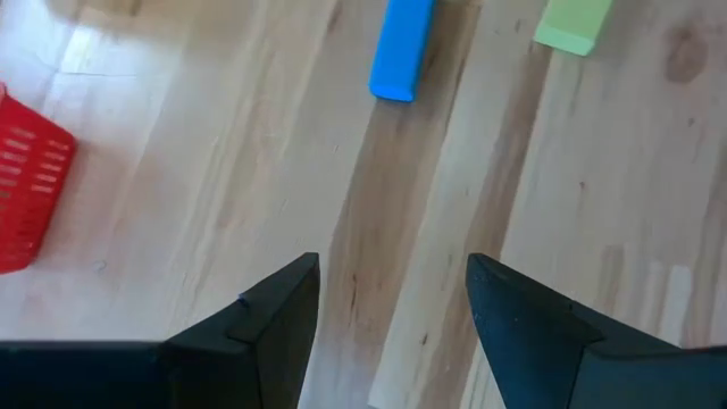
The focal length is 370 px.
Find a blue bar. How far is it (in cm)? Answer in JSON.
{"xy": [404, 32], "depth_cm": 20.3}
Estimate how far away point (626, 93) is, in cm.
19.4
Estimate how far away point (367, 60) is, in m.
0.220
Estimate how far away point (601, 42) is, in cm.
20.0
